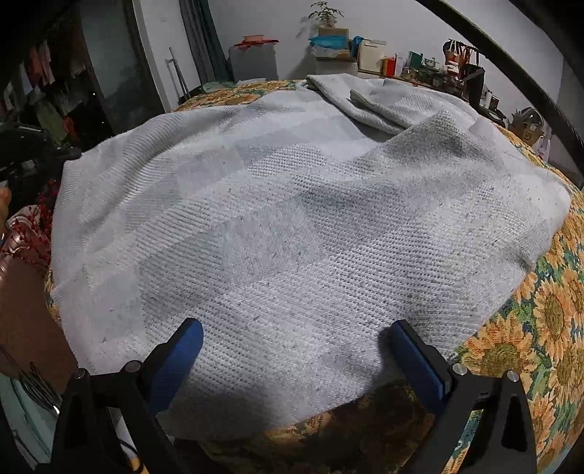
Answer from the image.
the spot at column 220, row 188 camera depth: 17.3 cm.
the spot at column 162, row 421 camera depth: 9.1 cm.
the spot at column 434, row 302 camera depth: 10.7 cm.
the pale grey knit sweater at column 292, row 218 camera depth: 15.4 cm.
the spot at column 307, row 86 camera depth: 29.6 cm.
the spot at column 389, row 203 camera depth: 14.1 cm.
